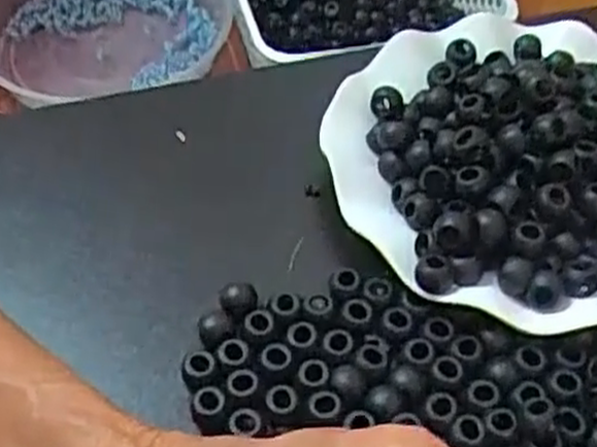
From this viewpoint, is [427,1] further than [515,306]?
Yes

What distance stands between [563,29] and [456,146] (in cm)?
11.6

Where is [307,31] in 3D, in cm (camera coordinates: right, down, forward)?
(0.7, -15.0, 64.2)

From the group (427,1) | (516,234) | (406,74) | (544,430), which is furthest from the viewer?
(427,1)

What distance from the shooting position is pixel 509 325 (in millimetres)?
320

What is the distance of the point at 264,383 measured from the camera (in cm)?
31.2

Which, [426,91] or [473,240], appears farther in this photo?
[426,91]

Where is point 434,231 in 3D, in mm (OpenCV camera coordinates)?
(54, 3, 325)

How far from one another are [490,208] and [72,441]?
179 millimetres

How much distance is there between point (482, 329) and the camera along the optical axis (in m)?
0.322

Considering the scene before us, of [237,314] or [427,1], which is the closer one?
[237,314]

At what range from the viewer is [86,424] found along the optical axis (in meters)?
0.249

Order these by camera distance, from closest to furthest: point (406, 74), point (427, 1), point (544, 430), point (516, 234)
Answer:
point (544, 430), point (516, 234), point (406, 74), point (427, 1)

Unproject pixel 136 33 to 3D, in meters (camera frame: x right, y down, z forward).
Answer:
(-0.158, -0.187, 0.817)

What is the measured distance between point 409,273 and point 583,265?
7.0cm

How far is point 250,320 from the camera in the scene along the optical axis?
328 mm

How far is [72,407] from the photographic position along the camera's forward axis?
256mm

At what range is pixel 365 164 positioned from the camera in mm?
369

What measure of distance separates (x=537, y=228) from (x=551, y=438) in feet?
0.271

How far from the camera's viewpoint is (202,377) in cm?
31.4

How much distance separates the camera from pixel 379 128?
14.53 inches

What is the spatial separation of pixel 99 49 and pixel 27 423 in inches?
22.33

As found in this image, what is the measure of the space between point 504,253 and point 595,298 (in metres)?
0.040
